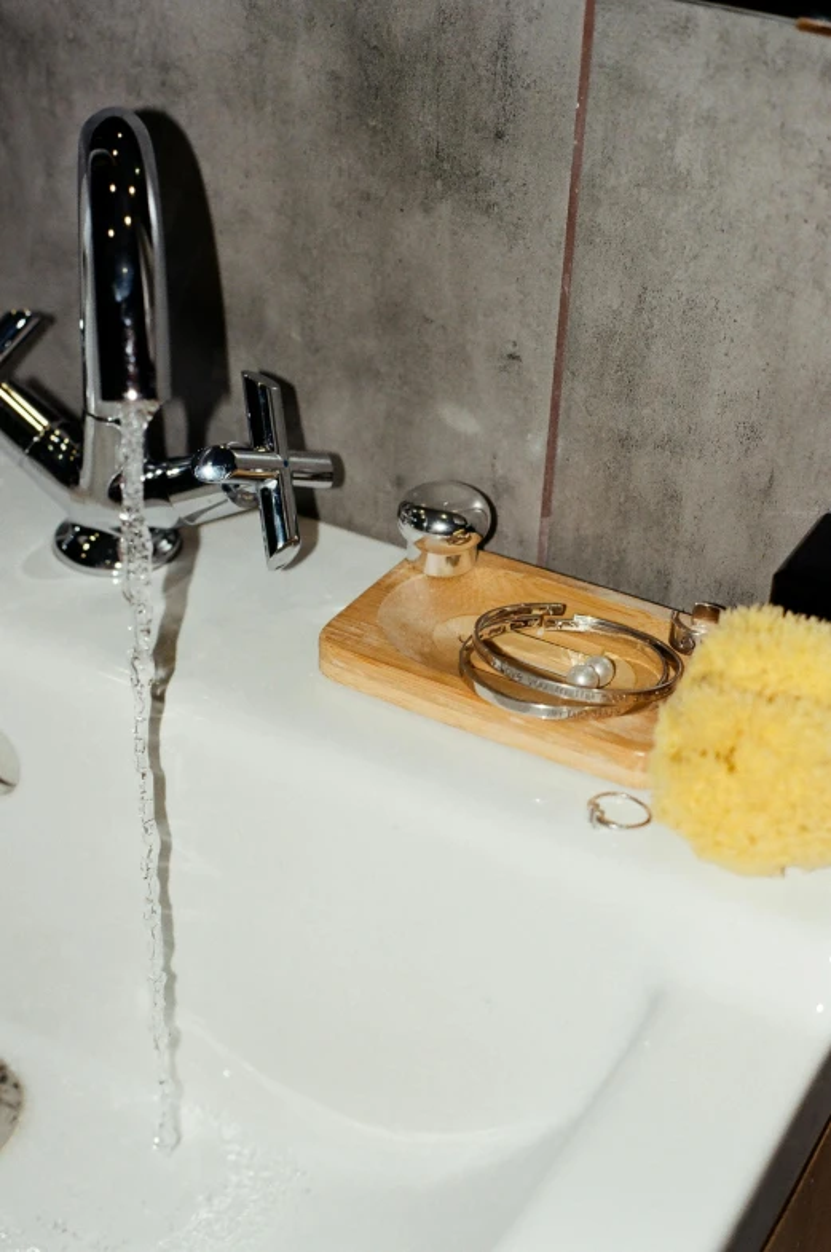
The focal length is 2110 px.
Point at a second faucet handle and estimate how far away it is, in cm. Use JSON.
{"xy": [268, 468], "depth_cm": 70.8}
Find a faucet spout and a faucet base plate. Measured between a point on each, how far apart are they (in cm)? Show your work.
Faucet spout: at (120, 265), depth ≈ 65.4 cm
Faucet base plate: at (106, 547), depth ≈ 75.5 cm
Difference across the image ≈ 8.6 cm
Depth difference = 75.5 − 65.4 = 10.1 cm
Straight-line distance = √(difference across the image² + depth difference²) = √(8.6² + 10.1²) = 13.3 cm
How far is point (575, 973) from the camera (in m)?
0.630
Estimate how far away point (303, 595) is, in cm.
74.5
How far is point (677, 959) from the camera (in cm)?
61.1
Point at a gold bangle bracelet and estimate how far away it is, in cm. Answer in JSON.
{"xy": [570, 627], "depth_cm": 71.0}
